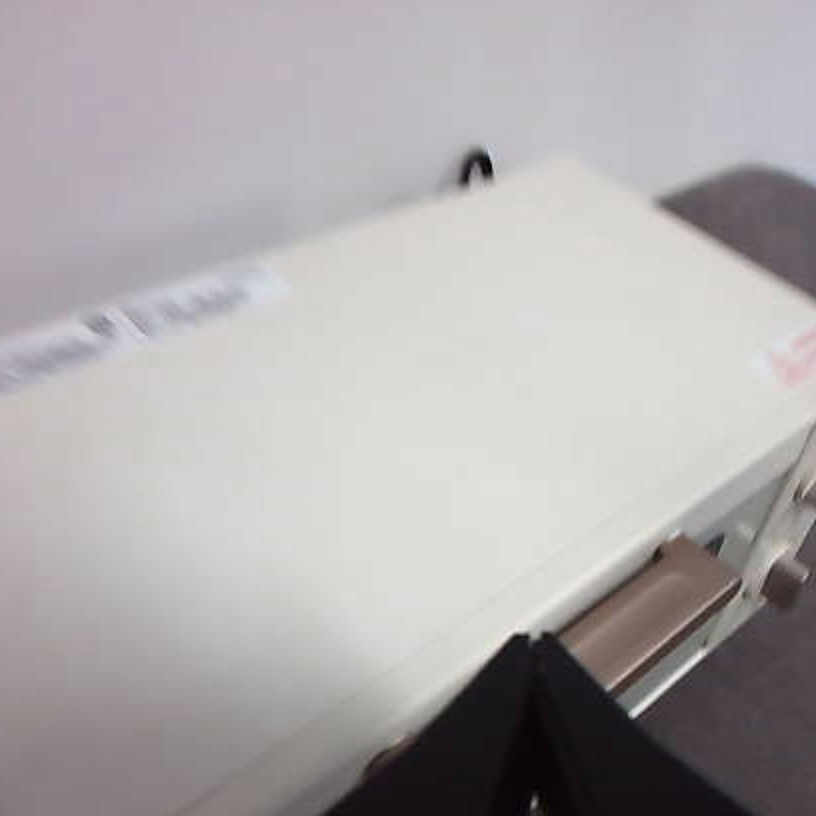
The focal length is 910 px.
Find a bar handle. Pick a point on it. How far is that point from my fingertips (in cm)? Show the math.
Where the fingertips would meet: at (538, 699), depth ≈ 12.3 cm
Bar handle: at (649, 625), depth ≈ 28.6 cm
Forward = object depth - fingertip depth = 28.6 - 12.3 = 16.3 cm
Right of the fingertips ≈ 3.6 cm
Down from the fingertips ≈ 1.6 cm
Distance = sqrt(forward^2 + right^2 + down^2) = sqrt(16.3^2 + 3.6^2 + 1.6^2) = 16.8 cm
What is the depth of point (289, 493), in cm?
28.7
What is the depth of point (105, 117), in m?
0.472
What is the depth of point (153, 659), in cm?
24.0
